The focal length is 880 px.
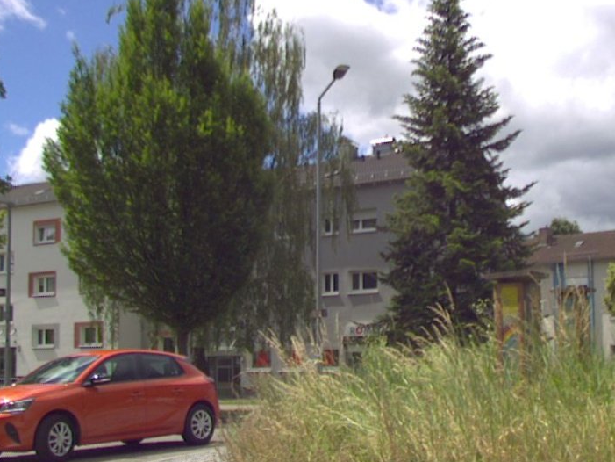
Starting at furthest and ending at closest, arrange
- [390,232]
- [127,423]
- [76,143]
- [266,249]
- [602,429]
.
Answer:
[390,232], [266,249], [76,143], [127,423], [602,429]

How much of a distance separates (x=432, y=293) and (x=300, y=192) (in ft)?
20.5

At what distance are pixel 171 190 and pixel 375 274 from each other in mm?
21706

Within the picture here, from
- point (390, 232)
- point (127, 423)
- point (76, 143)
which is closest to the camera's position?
point (127, 423)

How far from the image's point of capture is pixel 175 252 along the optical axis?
20.0 meters

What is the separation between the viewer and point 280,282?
106 feet

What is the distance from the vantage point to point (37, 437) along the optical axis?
10.9 m

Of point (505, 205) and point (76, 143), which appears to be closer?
point (76, 143)

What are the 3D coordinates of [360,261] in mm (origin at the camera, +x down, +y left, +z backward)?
(1362, -2410, -40392)

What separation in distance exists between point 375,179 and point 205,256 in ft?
72.4

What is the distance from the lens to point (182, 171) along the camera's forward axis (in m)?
19.8

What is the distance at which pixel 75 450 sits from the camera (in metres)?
11.1

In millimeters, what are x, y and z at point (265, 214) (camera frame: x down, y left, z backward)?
(-365, 1025, -21624)

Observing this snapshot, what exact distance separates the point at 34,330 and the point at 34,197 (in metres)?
8.88

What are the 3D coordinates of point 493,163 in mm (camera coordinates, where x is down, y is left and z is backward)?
(-2390, -6891, -32708)

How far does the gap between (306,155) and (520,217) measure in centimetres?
830

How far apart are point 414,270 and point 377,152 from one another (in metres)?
13.0

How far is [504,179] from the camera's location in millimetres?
33819

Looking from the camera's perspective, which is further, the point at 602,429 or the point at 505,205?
the point at 505,205

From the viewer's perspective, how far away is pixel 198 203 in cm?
1966

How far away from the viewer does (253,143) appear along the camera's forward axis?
21.2 m

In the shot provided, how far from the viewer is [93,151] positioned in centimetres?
2016

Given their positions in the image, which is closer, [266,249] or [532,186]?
[266,249]
